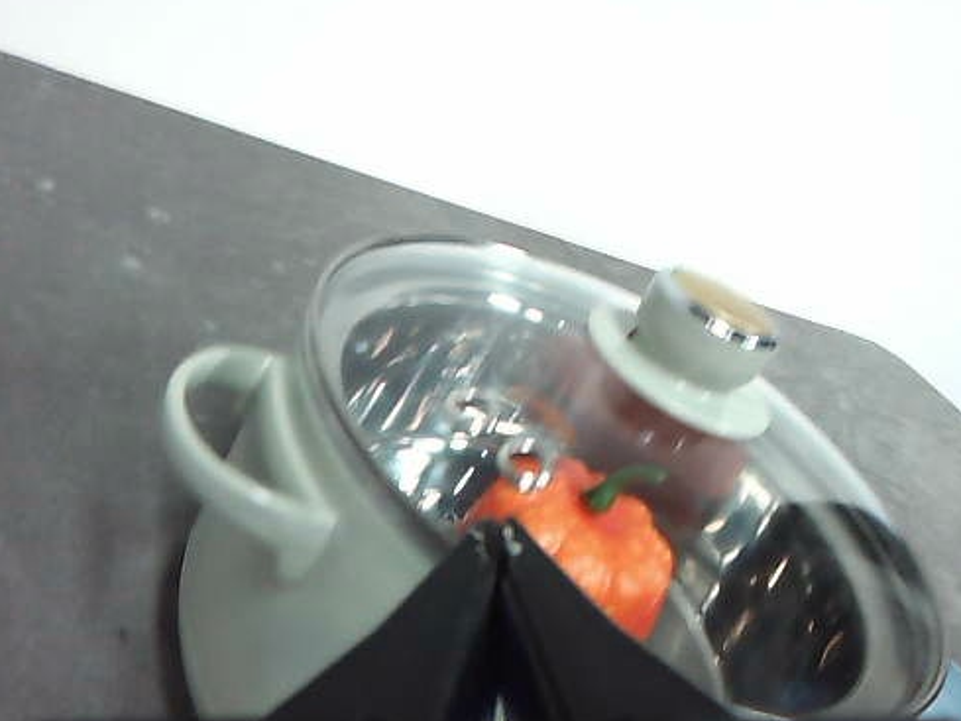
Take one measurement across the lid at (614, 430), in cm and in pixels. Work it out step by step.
Physical size ≈ 24.2 cm
Edges: (333, 268), (935, 616)
Size in the image = √((935 − 333)² + (616 − 268)²) = 695 px
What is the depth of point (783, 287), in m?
1.129
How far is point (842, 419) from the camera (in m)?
0.888
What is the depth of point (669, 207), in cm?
98.8
